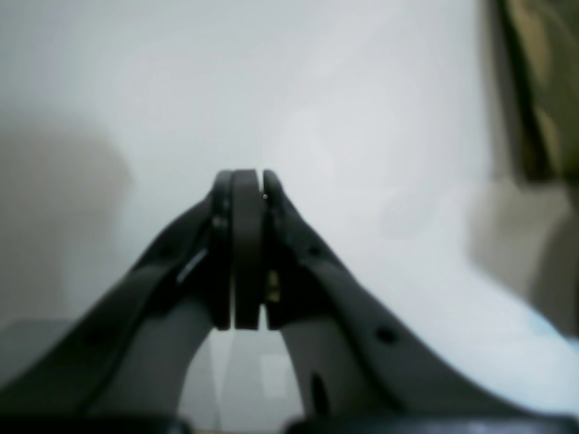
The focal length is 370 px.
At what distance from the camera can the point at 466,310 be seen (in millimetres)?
172

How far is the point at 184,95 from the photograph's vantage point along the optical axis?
0.546 ft

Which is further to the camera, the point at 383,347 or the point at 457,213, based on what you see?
the point at 457,213

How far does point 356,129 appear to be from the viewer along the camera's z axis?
175 mm

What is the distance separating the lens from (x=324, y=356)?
0.075 metres

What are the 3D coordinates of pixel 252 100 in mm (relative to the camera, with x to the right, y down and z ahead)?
(-18, -54, 170)

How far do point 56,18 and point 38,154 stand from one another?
0.066 m

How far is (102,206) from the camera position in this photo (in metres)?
0.158

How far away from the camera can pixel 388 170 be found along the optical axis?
0.174 m

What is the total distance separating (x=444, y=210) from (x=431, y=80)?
6.0 cm

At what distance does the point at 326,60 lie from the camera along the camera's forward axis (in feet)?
0.577

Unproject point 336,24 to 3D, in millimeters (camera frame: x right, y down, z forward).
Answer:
(21, -90, 178)

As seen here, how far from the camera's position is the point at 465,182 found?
0.583ft

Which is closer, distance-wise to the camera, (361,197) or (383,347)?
(383,347)

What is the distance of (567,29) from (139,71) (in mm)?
203

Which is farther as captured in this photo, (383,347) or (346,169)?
(346,169)

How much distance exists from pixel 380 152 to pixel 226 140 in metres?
0.070

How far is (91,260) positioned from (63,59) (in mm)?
94

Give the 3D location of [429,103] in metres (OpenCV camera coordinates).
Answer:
(0.063, -0.052, 0.179)

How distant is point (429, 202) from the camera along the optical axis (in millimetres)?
175

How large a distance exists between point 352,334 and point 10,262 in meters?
0.159
